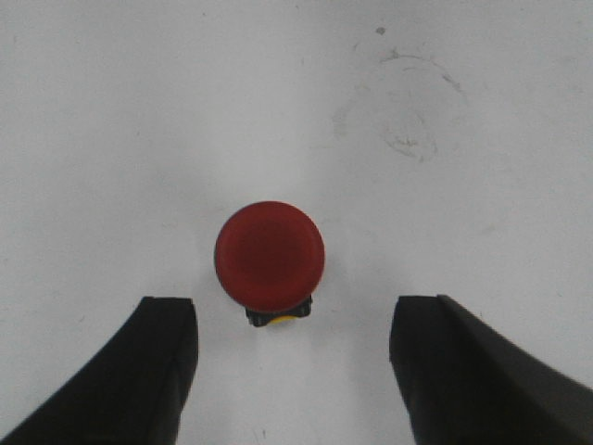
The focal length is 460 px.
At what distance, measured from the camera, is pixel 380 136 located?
254 millimetres

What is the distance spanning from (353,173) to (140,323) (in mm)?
165

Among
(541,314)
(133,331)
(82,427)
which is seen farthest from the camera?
(541,314)

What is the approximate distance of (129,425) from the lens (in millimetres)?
75

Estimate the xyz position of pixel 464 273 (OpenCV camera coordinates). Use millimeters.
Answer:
(88, 34, 236)

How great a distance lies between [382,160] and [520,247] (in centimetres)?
8.5

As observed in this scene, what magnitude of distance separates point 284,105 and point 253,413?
0.159m

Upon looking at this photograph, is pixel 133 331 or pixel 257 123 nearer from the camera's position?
pixel 133 331

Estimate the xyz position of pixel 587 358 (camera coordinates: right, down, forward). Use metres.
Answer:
(0.145, 0.075, 0.227)

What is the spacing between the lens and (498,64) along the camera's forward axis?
270mm

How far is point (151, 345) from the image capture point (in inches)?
3.78

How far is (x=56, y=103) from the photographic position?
9.44 inches

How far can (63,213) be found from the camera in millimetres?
228

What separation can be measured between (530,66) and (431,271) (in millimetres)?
139

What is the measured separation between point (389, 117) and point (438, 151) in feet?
0.109

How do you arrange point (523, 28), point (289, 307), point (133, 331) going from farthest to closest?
point (523, 28) → point (289, 307) → point (133, 331)

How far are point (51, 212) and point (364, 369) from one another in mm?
170

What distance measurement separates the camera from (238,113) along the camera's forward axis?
0.250 metres

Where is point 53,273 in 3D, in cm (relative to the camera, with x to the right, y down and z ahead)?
(-11.6, 3.2, 22.2)

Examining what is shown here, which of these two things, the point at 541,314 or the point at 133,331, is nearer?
the point at 133,331

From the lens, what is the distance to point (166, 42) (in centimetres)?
25.5

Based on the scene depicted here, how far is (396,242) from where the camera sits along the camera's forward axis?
23.8cm

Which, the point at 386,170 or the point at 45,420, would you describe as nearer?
the point at 45,420
